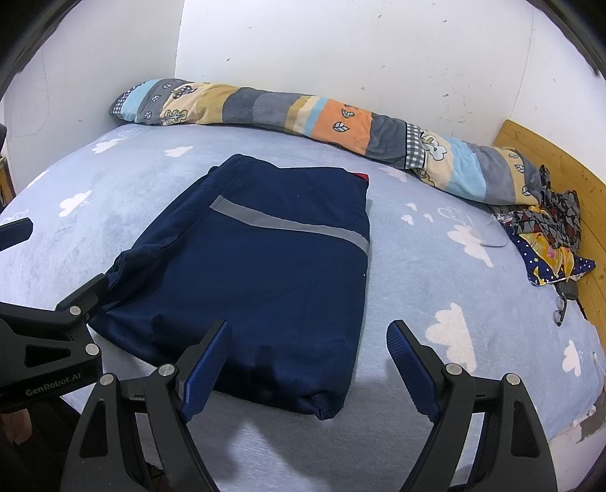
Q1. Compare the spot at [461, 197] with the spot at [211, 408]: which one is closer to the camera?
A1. the spot at [211, 408]

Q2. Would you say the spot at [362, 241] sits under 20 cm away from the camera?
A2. no

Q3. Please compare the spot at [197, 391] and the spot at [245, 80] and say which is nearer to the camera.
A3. the spot at [197, 391]

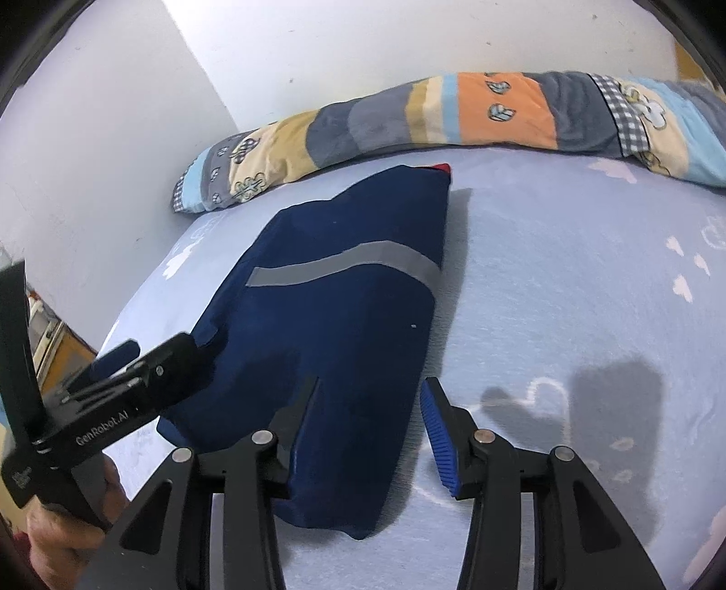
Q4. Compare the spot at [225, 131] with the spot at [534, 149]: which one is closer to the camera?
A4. the spot at [534, 149]

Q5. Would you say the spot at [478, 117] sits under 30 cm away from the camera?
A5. no

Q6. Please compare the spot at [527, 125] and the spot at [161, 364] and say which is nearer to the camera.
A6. the spot at [161, 364]

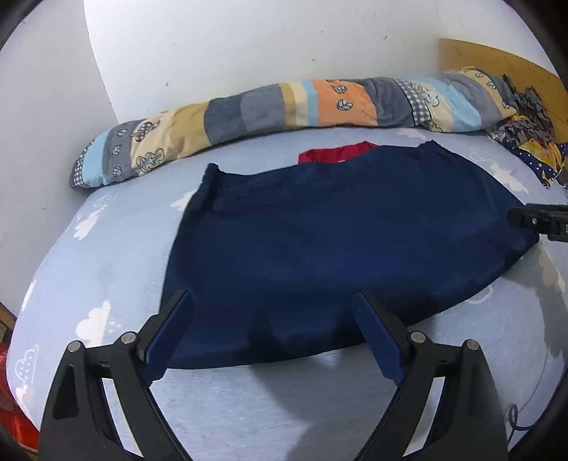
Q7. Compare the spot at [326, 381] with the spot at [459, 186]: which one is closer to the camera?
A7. the spot at [326, 381]

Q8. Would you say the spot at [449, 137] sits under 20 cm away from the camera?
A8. no

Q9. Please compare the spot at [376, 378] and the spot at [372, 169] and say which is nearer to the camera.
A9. the spot at [376, 378]

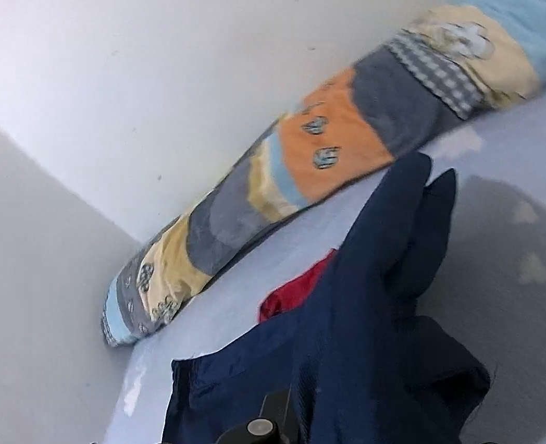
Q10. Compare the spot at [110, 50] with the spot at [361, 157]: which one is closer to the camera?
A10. the spot at [361, 157]

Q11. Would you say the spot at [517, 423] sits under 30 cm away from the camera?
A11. yes

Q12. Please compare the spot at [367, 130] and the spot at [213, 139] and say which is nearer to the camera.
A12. the spot at [367, 130]

